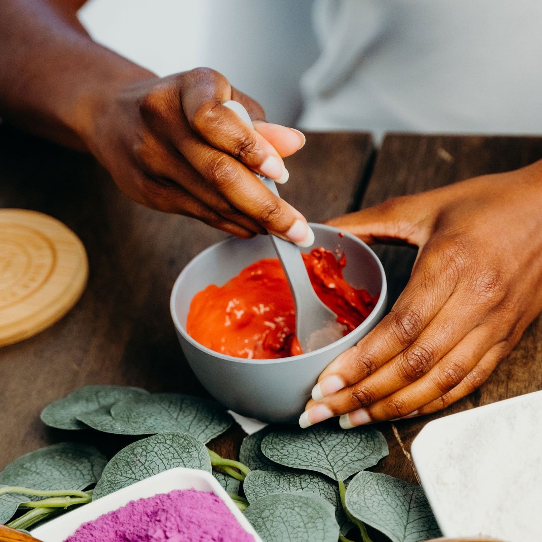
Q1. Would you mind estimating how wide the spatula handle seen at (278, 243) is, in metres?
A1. 0.010 metres

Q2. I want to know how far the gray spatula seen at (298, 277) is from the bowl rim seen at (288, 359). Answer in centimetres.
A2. 6.0 centimetres

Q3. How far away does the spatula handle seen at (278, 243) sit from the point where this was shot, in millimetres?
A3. 414 millimetres

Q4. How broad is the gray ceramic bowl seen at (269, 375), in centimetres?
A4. 10.0 centimetres

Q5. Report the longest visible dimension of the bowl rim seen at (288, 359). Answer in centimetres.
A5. 10.1 centimetres

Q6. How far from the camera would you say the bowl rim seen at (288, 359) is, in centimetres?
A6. 37.1 centimetres

